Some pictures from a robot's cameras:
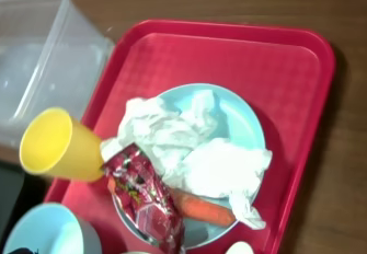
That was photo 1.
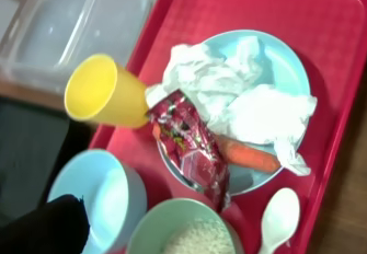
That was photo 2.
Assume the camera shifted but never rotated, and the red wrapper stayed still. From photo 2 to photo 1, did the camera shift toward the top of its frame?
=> yes
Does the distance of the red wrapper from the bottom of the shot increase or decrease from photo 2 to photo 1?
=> decrease
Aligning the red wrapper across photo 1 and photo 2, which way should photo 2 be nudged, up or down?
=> down
